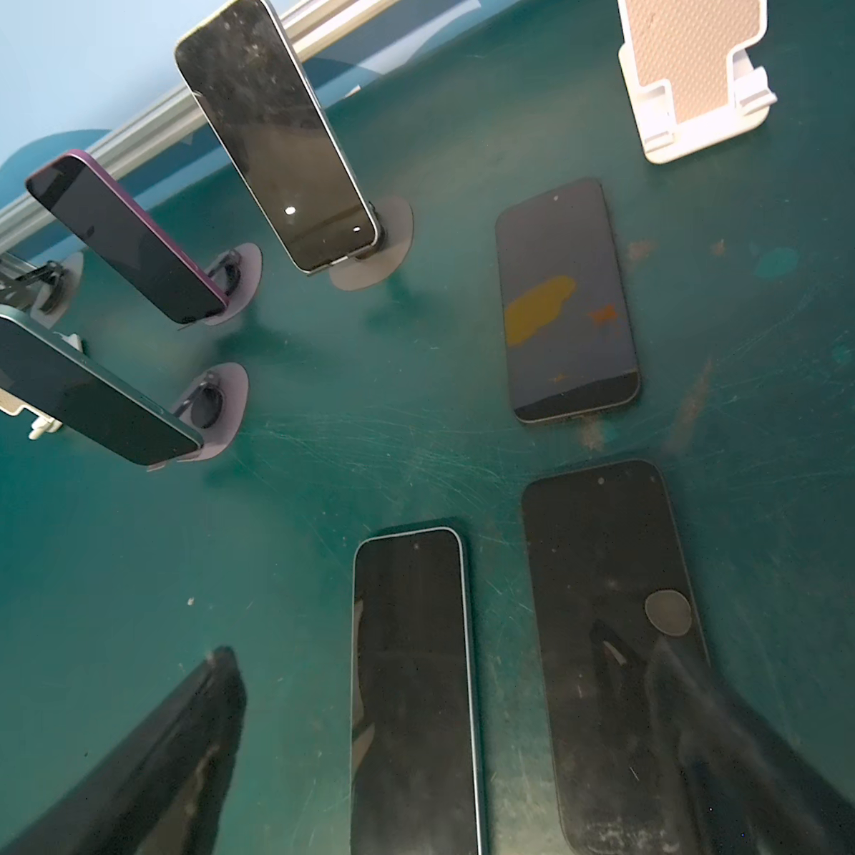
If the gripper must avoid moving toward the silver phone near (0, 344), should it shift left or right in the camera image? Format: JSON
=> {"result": "right"}
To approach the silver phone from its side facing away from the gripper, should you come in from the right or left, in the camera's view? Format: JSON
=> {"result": "left"}
